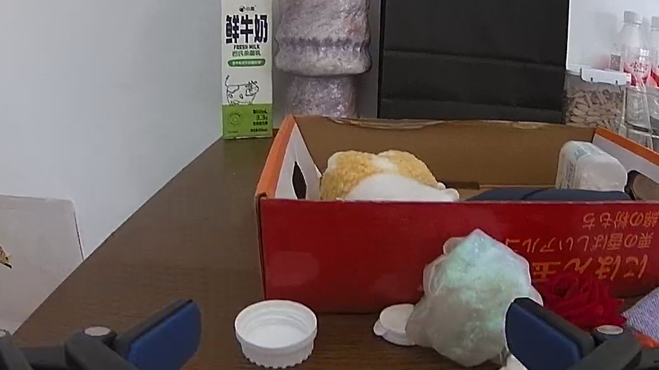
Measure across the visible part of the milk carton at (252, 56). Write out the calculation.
Real span ≈ 6.8 cm
Opposite edges: (222, 56), (271, 56)
Span in the image = 271 - 222 = 49 px
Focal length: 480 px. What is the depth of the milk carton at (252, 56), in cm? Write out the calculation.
Depth = focal length * real span / span in the image = 480 * 6.8 / 49 = 66.6 cm
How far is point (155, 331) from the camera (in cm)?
10.9
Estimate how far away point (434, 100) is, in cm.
62.9
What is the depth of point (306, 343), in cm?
22.5
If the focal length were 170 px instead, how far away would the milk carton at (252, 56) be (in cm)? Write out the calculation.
Depth = focal length * real span / span in the image = 170 * 6.8 / 49 = 23.6 cm
